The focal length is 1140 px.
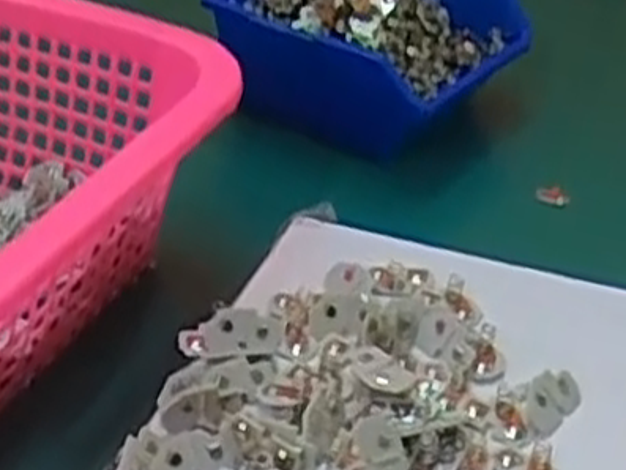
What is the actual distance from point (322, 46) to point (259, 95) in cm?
5.5

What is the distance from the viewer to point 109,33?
0.468 metres

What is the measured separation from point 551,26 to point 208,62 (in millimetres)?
456

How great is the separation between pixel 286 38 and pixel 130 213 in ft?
0.492

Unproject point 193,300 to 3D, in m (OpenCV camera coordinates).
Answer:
(-0.049, 0.027, 0.476)

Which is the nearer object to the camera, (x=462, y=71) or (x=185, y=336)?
(x=185, y=336)

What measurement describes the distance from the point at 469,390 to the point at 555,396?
0.030 meters

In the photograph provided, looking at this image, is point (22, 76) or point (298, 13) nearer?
point (22, 76)

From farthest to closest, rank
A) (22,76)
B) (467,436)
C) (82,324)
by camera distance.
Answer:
(22,76) → (82,324) → (467,436)

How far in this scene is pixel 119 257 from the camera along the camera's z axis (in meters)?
0.436

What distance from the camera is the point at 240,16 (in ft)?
1.795

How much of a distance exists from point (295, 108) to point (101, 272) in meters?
0.169

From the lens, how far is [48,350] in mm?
410

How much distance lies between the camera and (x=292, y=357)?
40.7 centimetres

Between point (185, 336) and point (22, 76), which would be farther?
point (22, 76)

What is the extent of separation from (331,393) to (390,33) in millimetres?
220

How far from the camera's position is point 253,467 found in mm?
357

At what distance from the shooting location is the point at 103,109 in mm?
482

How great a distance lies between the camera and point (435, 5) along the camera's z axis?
57.9 cm

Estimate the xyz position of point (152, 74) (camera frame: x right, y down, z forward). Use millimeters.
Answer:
(-65, -65, 465)

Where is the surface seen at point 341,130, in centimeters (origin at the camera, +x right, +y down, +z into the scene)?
(1.4, -5.1, 55.2)

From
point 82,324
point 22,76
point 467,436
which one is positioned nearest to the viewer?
point 467,436

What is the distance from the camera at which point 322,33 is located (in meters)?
0.538
